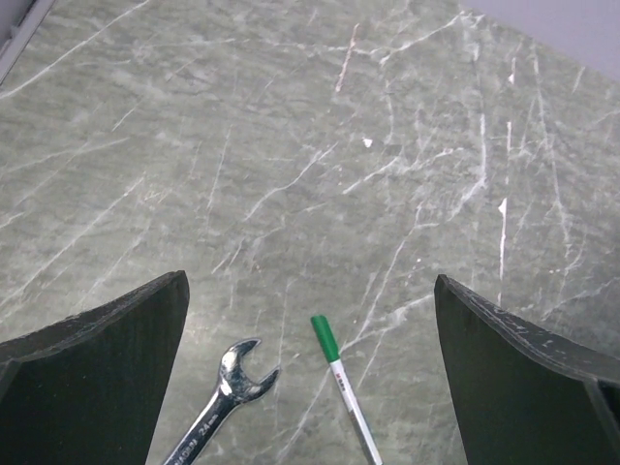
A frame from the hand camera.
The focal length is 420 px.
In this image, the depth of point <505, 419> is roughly 87 millimeters.
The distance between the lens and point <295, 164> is 416 millimeters.
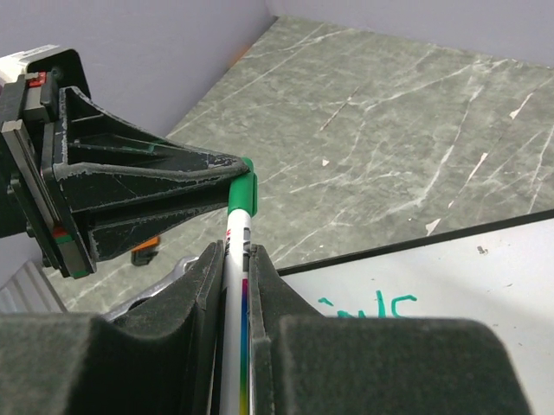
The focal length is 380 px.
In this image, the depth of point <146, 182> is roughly 159 millimeters.
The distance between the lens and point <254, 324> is 75 millimeters.
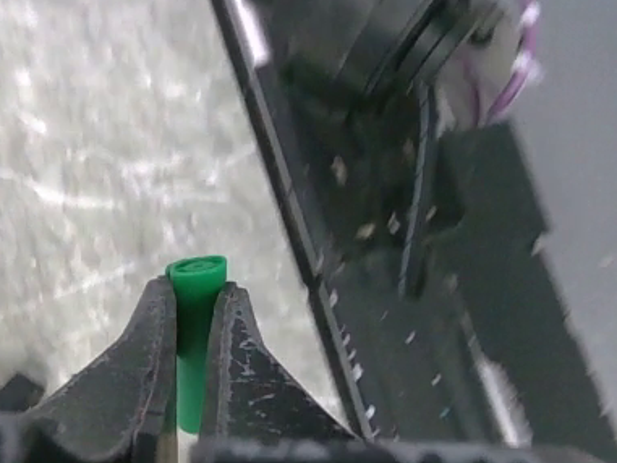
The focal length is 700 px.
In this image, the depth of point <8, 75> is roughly 374 millimeters.
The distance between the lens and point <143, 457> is 66 millimeters.
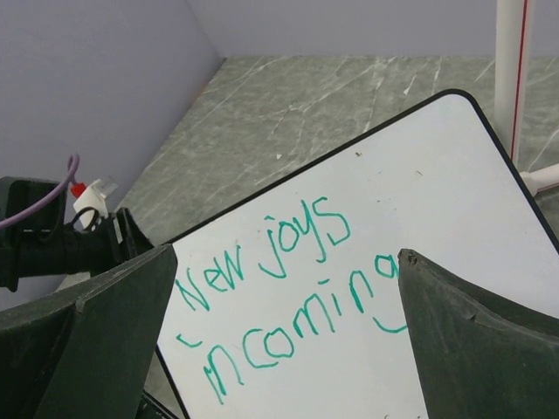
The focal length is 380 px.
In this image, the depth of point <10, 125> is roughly 679 millimeters.
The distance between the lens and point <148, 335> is 130 millimeters.
